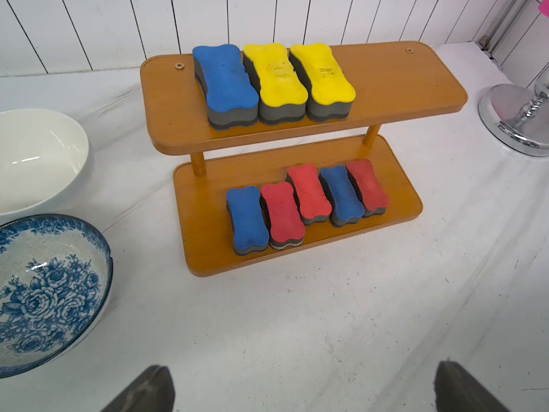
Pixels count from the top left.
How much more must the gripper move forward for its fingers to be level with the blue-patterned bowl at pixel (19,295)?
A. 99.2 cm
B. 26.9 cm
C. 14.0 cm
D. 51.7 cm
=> C
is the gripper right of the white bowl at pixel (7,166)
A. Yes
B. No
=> A
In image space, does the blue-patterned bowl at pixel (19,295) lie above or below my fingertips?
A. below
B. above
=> B
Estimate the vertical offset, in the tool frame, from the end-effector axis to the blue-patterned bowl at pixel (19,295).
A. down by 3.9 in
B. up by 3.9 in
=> A
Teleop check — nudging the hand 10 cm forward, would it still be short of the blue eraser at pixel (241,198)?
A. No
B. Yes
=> B
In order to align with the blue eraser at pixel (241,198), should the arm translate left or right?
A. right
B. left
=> B
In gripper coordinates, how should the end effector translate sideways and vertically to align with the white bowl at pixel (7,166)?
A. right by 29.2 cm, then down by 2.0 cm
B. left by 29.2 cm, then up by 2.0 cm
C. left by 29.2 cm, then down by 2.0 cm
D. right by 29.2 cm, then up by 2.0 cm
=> C
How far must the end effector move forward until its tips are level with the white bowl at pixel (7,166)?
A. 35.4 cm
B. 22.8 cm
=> B
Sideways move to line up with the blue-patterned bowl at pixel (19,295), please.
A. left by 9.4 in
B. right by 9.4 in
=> A
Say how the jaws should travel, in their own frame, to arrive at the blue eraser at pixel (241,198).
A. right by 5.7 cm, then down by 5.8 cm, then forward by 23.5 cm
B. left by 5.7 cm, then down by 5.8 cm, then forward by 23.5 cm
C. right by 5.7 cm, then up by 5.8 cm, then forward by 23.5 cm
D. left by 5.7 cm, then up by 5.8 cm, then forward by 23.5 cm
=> B
